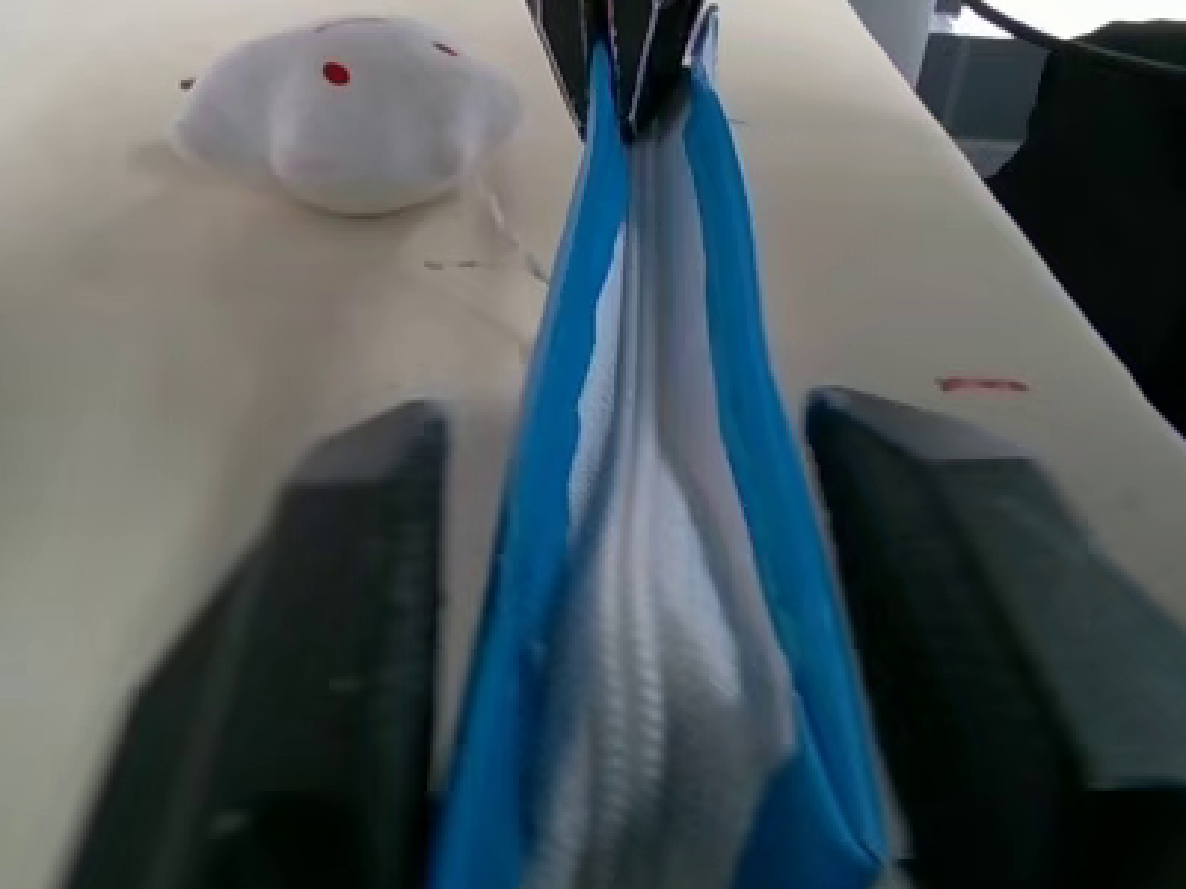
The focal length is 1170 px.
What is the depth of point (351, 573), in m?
0.071
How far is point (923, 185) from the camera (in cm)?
34.2
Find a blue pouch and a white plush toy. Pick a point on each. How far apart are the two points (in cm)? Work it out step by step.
Blue pouch: pixel (653, 644), depth: about 7.9 cm
White plush toy: pixel (348, 114), depth: about 29.6 cm
Gap in the image plane: about 9.1 cm
Depth gap = 29.6 - 7.9 = 21.7 cm
Distance = sqrt(gap in the image plane^2 + depth gap^2) = sqrt(9.1^2 + 21.7^2) = 23.5 cm
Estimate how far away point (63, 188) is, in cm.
32.2
